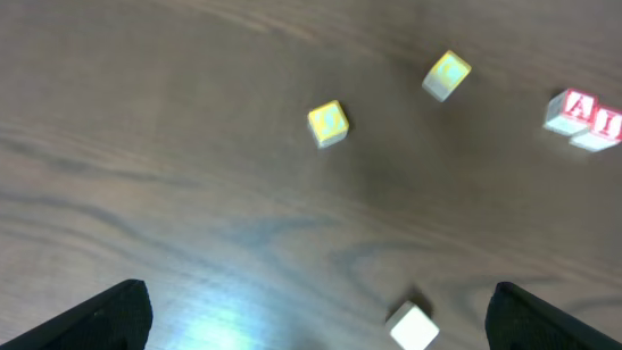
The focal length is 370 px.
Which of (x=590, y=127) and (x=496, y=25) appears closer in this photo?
(x=590, y=127)

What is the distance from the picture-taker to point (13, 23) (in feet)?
1.320

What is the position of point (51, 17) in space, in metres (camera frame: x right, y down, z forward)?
(-0.285, -0.173, 0.403)

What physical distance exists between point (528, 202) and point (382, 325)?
187 millimetres

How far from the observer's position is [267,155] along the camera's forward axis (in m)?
0.372

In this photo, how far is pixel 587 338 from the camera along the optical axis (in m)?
0.065

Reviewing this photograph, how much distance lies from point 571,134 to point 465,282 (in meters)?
0.189

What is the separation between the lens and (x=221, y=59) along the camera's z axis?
0.393m

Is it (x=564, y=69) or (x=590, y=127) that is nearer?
(x=590, y=127)

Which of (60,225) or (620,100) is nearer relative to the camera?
(60,225)

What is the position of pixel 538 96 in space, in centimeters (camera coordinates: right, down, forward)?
(24.0, -8.3, 38.3)

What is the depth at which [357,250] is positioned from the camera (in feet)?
1.159

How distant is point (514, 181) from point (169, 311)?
356 millimetres

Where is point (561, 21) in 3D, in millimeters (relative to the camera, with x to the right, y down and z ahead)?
(278, -171, 400)

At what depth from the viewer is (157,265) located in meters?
0.350

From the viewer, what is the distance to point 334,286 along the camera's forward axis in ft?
1.137

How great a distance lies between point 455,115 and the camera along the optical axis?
379 millimetres

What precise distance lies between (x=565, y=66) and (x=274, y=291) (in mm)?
385

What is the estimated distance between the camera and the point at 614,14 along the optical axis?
40.2cm

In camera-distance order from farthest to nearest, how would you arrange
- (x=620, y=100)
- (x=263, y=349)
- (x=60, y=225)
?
(x=620, y=100), (x=60, y=225), (x=263, y=349)

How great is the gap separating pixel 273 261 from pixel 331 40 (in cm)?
23.9

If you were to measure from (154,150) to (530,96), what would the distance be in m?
0.394

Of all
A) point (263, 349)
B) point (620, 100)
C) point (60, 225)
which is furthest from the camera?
point (620, 100)
